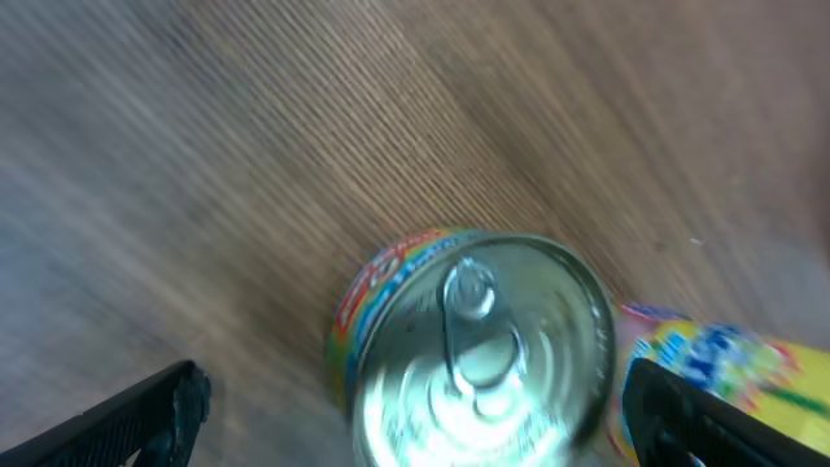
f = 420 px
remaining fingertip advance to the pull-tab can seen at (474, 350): 0.01 meters
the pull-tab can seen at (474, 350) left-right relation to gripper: Right
